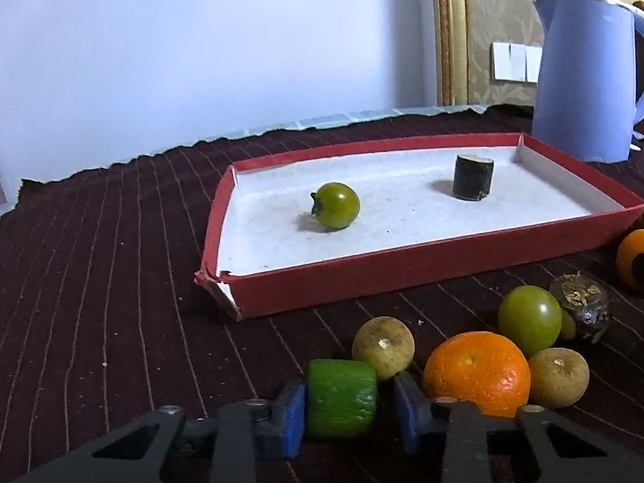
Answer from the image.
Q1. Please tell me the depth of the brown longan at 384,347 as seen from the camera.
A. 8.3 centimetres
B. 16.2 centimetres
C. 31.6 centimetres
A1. B.

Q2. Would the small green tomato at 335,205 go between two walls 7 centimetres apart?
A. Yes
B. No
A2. A.

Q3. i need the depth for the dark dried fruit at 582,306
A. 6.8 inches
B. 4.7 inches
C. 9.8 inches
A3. A.

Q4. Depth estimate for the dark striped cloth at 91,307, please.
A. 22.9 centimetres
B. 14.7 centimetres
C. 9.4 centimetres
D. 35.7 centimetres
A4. A.

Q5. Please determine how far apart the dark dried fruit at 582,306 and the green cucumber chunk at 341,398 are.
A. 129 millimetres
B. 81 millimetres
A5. A.

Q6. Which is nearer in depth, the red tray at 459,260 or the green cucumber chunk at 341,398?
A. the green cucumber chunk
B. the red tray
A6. A.

